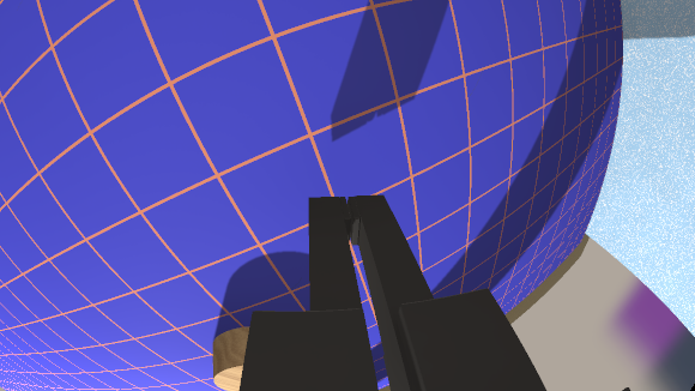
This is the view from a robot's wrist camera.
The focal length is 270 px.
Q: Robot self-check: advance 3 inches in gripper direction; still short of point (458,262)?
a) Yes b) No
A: b)
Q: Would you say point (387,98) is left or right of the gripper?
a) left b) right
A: b)
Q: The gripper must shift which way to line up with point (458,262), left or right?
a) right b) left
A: a)
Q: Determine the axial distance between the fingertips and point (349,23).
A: 0.5 inches.
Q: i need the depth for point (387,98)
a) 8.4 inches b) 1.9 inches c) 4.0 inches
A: c)
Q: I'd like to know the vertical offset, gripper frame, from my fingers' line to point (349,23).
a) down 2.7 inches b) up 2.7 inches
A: b)
